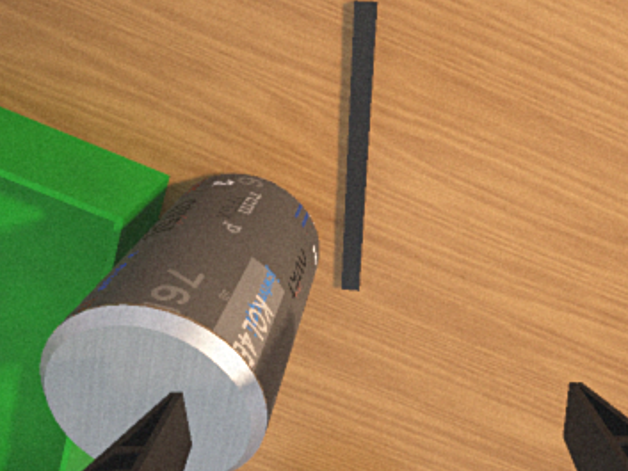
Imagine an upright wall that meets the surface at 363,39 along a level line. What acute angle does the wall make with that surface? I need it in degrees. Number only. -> 89
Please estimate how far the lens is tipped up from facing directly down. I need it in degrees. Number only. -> 30
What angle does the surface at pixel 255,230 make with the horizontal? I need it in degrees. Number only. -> 90
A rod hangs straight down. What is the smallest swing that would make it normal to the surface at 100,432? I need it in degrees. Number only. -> 0
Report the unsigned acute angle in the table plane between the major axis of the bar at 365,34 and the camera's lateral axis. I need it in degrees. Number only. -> 89
